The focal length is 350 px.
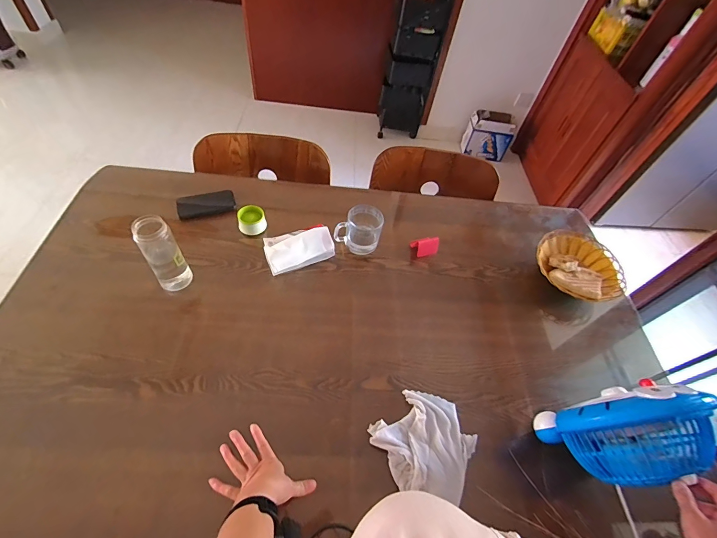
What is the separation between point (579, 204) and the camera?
2.149m

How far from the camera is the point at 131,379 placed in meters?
0.681

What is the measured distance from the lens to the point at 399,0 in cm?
191.0

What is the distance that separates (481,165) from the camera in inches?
42.92

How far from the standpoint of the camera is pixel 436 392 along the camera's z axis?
0.736 meters

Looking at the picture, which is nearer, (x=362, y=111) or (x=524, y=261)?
(x=524, y=261)

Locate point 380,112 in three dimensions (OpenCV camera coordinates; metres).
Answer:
(0.142, -1.021, 2.296)

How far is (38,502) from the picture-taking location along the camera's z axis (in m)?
0.555

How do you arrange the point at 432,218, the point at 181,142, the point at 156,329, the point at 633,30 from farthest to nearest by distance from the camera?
the point at 181,142, the point at 633,30, the point at 432,218, the point at 156,329

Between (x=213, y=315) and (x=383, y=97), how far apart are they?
6.346 feet

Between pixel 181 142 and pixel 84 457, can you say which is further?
pixel 181 142

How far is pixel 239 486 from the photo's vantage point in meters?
0.589

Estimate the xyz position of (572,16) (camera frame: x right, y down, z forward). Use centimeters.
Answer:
(111.7, -131.7, 183.2)

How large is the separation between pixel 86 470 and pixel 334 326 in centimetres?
49.7

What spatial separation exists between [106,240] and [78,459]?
0.480m

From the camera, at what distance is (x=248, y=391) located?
69.7 cm

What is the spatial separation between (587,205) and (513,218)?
4.994 ft

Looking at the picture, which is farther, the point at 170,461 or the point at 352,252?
the point at 352,252

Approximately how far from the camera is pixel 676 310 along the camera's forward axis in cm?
188.3

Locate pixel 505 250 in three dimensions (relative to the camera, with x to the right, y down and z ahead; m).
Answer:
(0.419, -0.054, 1.000)

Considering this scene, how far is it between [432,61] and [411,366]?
1970 mm

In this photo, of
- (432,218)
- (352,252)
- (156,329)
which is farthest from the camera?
(432,218)

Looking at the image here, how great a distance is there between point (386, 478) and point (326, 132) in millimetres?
2200
